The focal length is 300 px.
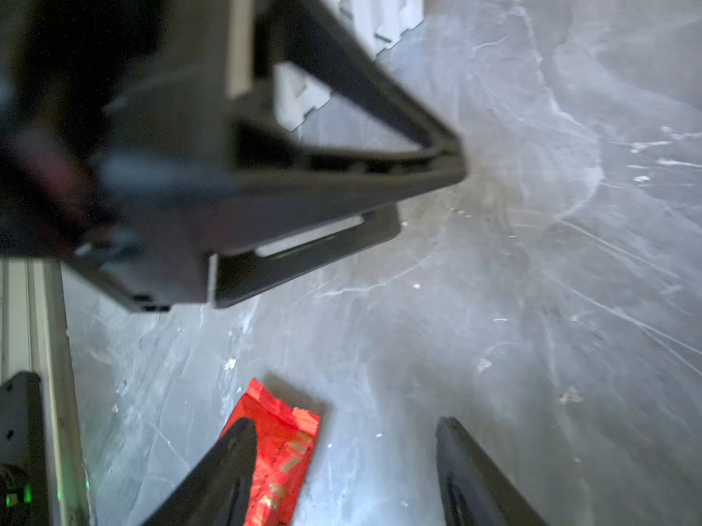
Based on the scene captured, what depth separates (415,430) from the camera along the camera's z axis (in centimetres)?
17.1

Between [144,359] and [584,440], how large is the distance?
0.976 ft

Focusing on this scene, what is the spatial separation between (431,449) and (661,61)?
34.9cm

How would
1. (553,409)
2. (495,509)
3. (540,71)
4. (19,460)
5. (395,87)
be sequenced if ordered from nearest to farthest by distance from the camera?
(495,509)
(395,87)
(553,409)
(19,460)
(540,71)

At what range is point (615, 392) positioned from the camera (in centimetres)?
16.0

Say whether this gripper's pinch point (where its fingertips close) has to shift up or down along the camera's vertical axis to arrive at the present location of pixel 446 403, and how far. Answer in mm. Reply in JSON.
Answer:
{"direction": "down", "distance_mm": 25}

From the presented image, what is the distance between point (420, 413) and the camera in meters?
0.17

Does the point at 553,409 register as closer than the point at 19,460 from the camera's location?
Yes

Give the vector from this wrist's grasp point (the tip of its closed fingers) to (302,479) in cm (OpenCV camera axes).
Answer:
(-2.5, 6.6, 7.5)

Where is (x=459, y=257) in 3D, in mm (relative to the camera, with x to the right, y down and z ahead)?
(76, -4, 211)

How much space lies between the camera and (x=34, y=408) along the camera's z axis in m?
0.23

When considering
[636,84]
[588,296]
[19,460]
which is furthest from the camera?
[636,84]

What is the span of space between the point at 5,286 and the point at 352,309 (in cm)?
40.0

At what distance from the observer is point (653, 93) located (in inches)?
9.35

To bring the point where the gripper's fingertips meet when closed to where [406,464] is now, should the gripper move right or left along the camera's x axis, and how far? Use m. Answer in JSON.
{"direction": "right", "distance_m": 0.034}

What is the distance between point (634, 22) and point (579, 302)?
0.886 ft

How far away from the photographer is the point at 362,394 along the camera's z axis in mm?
186

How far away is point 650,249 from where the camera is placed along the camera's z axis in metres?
0.19

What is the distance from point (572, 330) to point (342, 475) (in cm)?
15.4

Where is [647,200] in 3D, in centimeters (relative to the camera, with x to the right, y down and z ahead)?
(19.4, -3.8, 20.1)

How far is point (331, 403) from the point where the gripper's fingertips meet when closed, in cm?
9.8

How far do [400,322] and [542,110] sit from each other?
8.20 inches

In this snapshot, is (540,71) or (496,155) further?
(540,71)

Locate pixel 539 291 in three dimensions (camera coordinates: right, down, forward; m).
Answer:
(0.118, 0.017, 0.190)

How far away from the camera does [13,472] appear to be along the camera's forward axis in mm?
196

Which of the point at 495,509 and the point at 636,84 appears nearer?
the point at 495,509

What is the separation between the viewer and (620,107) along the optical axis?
9.38 inches
